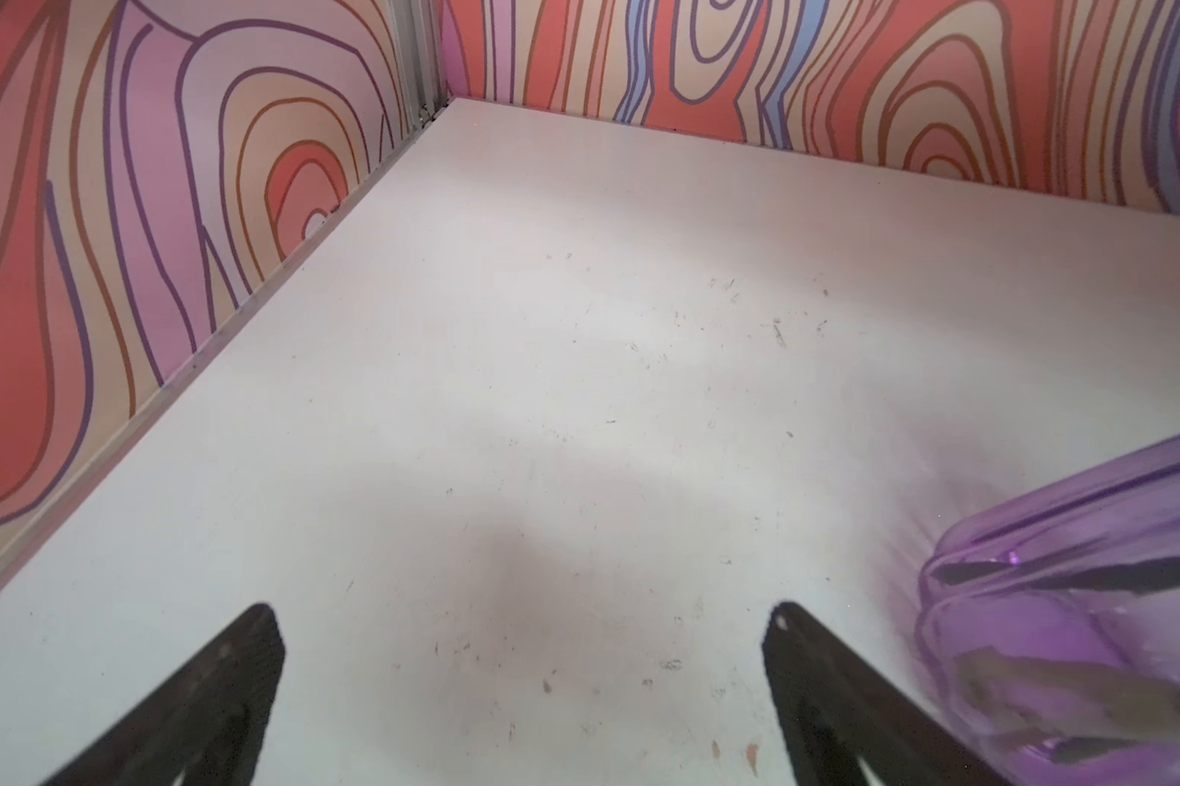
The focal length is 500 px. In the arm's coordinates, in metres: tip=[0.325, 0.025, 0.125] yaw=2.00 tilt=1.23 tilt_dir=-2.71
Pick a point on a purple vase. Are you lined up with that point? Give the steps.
Purple vase: pixel (1079, 609)
Going straight down, the gripper lands at: (514, 744)
Gap right in the picture ≈ 0.170 m
Gap up in the picture ≈ 0.022 m
Picture right, in the arm's axes = (cos(yaw), sin(yaw)) = (cos(2.00), sin(2.00)) = (-0.416, 0.909)
Picture up, in the arm's axes = (-sin(yaw), cos(yaw)) = (-0.909, -0.416)
Move = gap right × picture right + gap up × picture up = 0.170 × (-0.416, 0.909) + 0.022 × (-0.909, -0.416) = (-0.091, 0.145) m
Target = tip + move = (0.325, 0.025) + (-0.091, 0.145) = (0.234, 0.170) m
Distance to move = √((-0.091)² + 0.145²) = 0.171 m
Lined up (within 0.02 m)? 0.171 ≥ 0.02, so no
